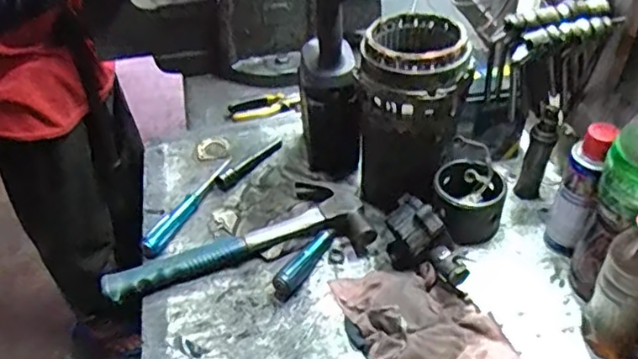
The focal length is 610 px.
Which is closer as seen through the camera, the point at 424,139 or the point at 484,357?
the point at 484,357

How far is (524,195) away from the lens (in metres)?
0.831

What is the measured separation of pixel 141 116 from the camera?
2.506 meters

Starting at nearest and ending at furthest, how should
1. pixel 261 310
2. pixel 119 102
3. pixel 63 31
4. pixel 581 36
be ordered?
pixel 581 36 < pixel 261 310 < pixel 63 31 < pixel 119 102

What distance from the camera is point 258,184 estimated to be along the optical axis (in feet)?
2.836

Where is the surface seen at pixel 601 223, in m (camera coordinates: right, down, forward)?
(0.297, 0.046, 0.656)

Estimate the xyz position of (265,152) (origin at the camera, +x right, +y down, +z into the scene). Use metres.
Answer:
(-0.082, -0.041, 0.922)

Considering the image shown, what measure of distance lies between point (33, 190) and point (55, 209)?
7.4cm

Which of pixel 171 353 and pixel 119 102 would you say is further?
pixel 119 102

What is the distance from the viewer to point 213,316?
0.711m

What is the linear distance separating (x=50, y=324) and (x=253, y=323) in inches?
48.44

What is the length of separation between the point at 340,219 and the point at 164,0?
1.760 feet

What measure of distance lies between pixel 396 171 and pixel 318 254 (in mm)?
141

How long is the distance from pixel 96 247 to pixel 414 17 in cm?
97.8

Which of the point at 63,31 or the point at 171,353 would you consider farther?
the point at 63,31

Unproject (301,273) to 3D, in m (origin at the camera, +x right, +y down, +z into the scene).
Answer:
(-0.022, 0.114, 0.742)

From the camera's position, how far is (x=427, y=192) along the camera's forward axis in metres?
0.768

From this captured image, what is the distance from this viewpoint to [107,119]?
1.218 meters

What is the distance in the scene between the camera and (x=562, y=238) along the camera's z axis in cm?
74.1

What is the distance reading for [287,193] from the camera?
2.780 feet

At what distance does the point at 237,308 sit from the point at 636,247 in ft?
1.389

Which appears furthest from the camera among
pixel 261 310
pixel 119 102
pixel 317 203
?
pixel 119 102

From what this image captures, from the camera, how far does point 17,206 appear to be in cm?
127.9
